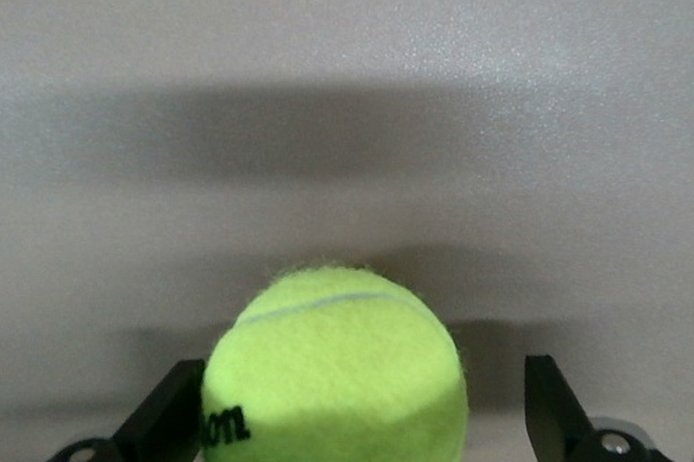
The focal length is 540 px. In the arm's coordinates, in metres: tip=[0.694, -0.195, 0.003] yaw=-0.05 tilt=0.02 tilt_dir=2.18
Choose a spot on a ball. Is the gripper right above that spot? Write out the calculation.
Ball: at (337, 395)
Going straight down, the gripper lands at: (367, 370)
Offset right in the picture ~ -0.003 m
Offset up in the picture ~ 0.017 m (as if seen from straight overhead; perspective puts the point's pixel below the landing spot)
Picture right, in the arm's axes = (cos(yaw), sin(yaw)) = (cos(-0.05), sin(-0.05)) = (0.999, -0.050)
Picture up, in the arm's axes = (-sin(yaw), cos(yaw)) = (0.050, 0.999)
Move = offset right * picture right + offset up * picture up = -0.003 * (0.999, -0.050) + 0.017 * (0.050, 0.999) = (-0.002, 0.017) m
Target = tip + move = (0.694, -0.195) + (-0.002, 0.017) = (0.692, -0.178) m
Length of the move = sqrt((-0.002)**2 + 0.017**2) = 0.017 m
Lined up (within 0.02 m)? 0.017 < 0.02, so yes
